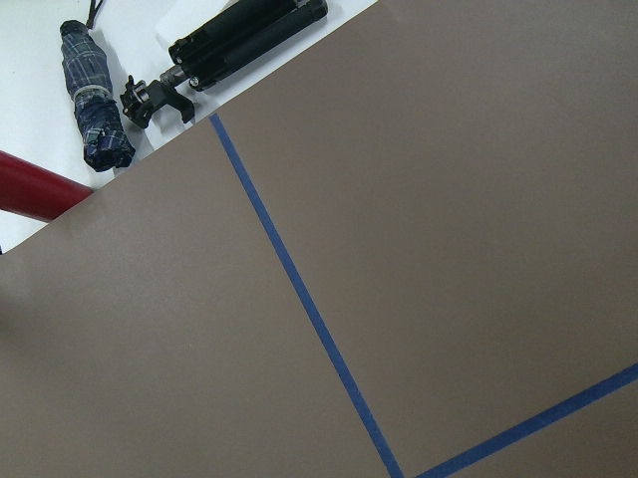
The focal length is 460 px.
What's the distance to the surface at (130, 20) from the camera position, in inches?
26.3
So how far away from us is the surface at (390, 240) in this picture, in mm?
417
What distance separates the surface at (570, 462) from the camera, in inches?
13.7
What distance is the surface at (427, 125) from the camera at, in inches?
16.8
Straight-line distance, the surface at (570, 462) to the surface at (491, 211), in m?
0.203
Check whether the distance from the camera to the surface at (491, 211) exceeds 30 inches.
No
